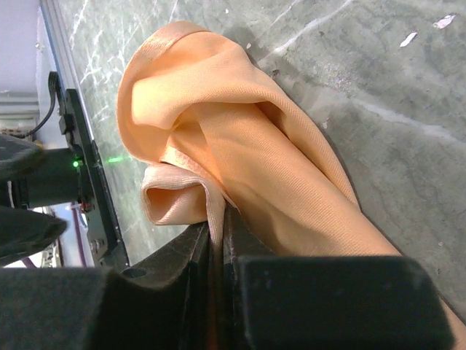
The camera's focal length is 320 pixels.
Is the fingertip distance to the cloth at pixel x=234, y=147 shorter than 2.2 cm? No
